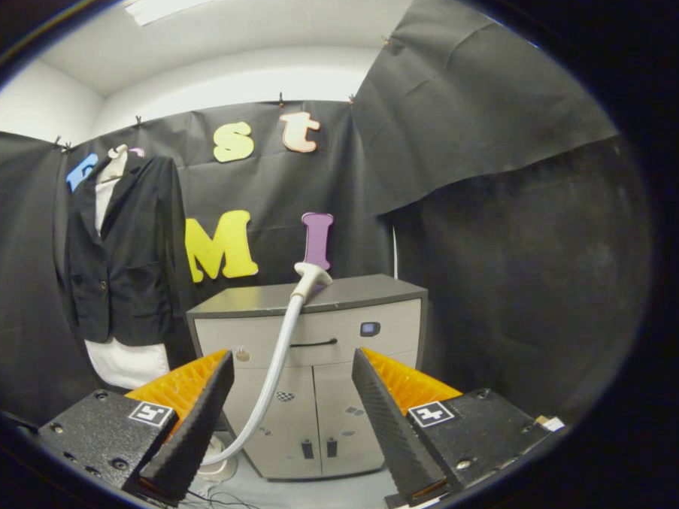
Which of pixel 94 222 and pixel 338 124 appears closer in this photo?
pixel 94 222

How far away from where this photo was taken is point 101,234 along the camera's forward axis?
427mm

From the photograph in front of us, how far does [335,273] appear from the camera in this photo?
1.129 m

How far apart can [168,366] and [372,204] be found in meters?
1.007

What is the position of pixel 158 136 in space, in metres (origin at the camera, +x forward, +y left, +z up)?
(0.843, 0.902, 0.732)

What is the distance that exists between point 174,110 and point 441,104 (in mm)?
1347

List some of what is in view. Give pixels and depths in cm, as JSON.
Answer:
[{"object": "cabinet", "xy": [329, 374], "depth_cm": 49.8}, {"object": "white shirt", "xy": [125, 360], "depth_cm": 38.9}, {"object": "black cloth wall", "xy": [486, 210], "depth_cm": 54.9}, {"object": "dark jacket", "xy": [125, 255], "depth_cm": 44.8}]

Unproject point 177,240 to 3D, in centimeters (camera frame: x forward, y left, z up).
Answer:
(53.3, 42.2, 4.3)

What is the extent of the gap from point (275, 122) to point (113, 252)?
1.001m

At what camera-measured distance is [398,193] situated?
0.856 meters

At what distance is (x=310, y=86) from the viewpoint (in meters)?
1.060

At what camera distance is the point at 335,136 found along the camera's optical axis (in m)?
1.084

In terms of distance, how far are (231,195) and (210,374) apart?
3.343ft

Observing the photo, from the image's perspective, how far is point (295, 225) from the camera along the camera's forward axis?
1.049 meters

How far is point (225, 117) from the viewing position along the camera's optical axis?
0.944 meters

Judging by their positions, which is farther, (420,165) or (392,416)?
(420,165)

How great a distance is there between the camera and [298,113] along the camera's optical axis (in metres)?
1.035

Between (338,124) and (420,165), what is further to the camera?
(338,124)
